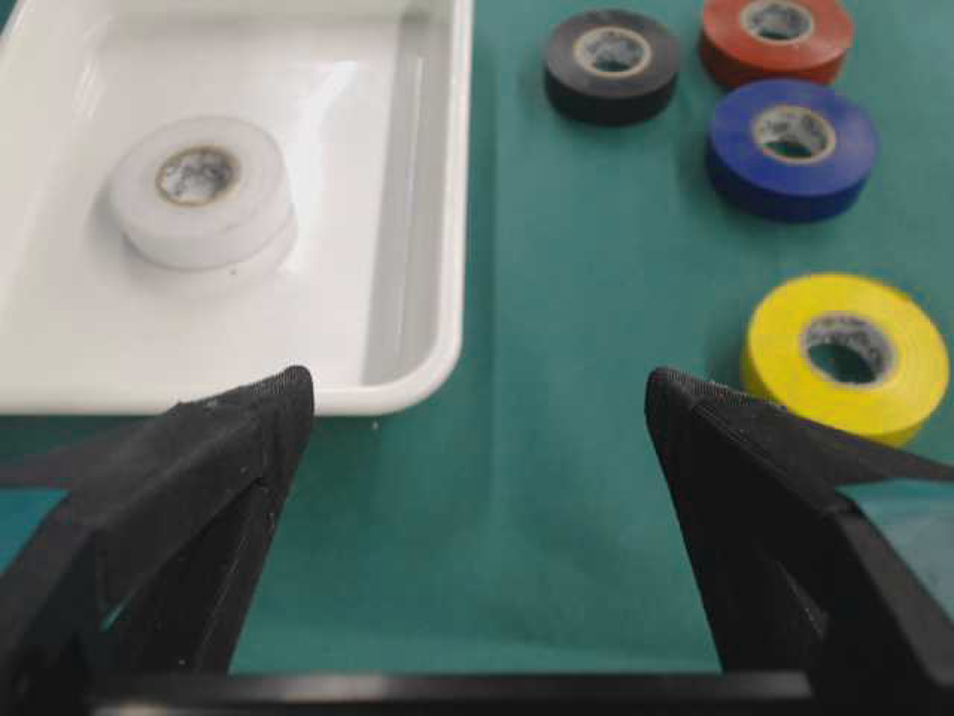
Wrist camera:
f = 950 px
[request] Edge to edge, how wide is the white tape roll?
[reply] 7.4cm.
[request] From where this photo was taken, how far away is the white case?
[reply] 38.8cm.
[request] I want to know how far the white tape roll is from the camera.
[reply] 43.2cm.
